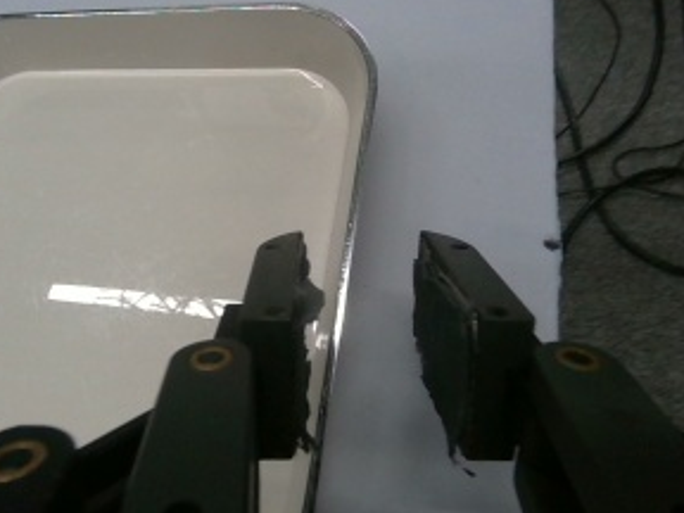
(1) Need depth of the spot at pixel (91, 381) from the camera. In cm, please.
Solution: about 12.9 centimeters
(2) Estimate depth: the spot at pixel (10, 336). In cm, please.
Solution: about 13.6 centimeters
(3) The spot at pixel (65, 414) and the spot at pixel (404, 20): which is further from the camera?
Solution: the spot at pixel (404, 20)
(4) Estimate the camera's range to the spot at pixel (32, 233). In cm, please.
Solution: about 14.8 centimeters
